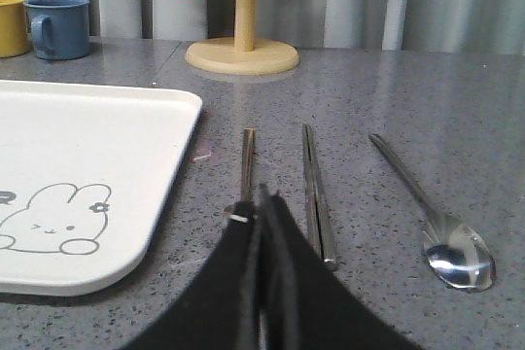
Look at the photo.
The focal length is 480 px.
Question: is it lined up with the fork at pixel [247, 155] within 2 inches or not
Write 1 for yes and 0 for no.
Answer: 0

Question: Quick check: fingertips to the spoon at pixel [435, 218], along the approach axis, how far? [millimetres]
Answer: About 160 millimetres.

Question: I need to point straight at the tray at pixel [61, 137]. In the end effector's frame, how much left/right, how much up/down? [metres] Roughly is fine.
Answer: Move 0.16 metres left and 0.09 metres down.

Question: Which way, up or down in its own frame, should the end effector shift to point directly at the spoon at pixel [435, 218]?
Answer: You'd move down.

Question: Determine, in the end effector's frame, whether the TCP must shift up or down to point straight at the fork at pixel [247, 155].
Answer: Go down.

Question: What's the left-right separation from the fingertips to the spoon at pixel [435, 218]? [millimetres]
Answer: 110 millimetres right or so.

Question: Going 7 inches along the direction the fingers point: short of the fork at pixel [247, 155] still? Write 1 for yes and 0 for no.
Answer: 1

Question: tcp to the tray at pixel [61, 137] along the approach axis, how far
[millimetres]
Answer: About 253 millimetres.

